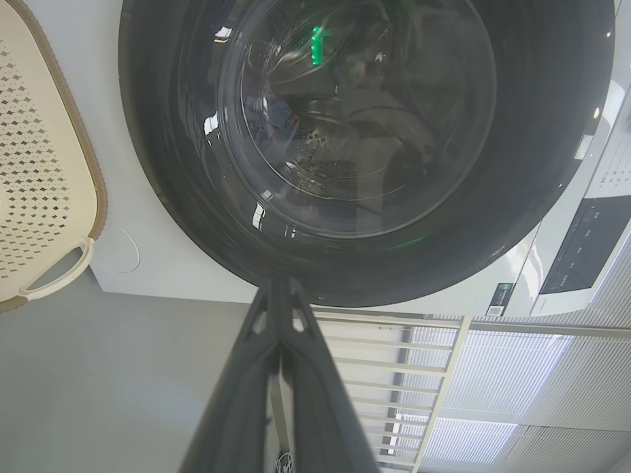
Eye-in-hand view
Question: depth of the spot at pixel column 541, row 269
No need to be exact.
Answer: It's about 433 millimetres away.

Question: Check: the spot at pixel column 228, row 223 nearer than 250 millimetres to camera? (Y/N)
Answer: N

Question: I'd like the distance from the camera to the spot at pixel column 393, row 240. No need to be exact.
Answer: Estimated at 414 millimetres.

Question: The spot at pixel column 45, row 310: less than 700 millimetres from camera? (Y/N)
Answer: Y

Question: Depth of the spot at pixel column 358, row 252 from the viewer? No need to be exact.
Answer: It's about 421 millimetres away.

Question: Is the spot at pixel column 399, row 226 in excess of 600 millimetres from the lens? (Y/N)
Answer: N

